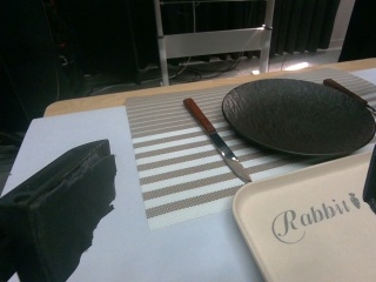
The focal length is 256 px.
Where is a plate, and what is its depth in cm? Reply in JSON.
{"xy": [297, 114], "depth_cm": 37.9}
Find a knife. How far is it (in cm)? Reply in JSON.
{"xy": [217, 137], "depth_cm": 33.6}
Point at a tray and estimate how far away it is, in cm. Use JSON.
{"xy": [332, 235], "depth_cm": 22.3}
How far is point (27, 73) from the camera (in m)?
1.141
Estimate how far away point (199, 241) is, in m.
0.221
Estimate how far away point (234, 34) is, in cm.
174.7
